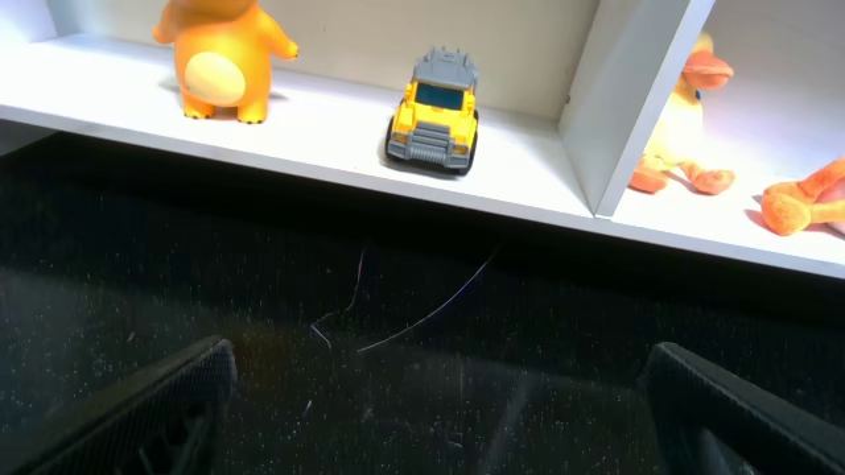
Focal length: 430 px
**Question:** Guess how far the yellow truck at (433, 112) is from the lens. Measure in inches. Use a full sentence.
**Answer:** The range from the camera to the yellow truck at (433, 112) is 11.2 inches.

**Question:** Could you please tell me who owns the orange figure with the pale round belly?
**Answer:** I'm sorry, but I can't tell who owns it from the photo.

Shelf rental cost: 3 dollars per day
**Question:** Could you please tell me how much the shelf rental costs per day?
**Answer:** The shelf rental costs 3 dollars per day.

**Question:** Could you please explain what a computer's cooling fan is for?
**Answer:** It moves air through the computer to keep its parts from overheating.

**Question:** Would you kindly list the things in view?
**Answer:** Toy truck, orange figure, plush toys, white shelf, dark speckled surface, gripper fingers.

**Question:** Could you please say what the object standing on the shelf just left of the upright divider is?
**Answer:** It is a yellow and grey toy truck.

